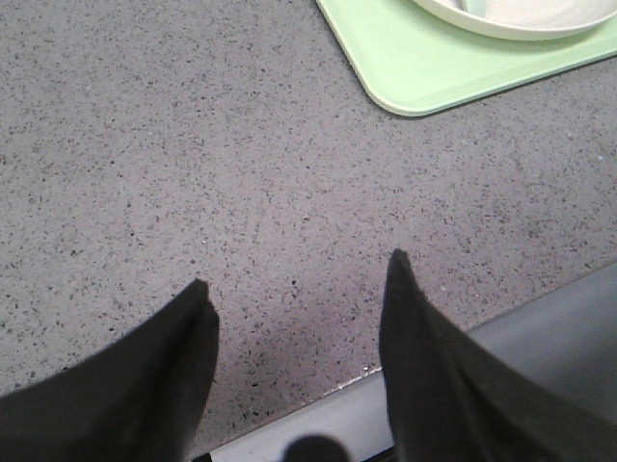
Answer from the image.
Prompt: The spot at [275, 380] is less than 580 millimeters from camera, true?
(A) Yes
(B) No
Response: (A) Yes

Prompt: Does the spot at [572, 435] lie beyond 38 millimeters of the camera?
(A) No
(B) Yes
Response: (B) Yes

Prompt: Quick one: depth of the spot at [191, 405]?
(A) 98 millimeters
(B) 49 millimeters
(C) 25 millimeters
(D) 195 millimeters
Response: (A) 98 millimeters

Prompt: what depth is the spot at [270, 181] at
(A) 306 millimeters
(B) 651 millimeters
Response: (A) 306 millimeters

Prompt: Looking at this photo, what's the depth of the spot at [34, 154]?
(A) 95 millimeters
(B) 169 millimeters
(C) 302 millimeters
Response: (C) 302 millimeters

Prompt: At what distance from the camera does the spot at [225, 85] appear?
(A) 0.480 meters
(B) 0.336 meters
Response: (B) 0.336 meters

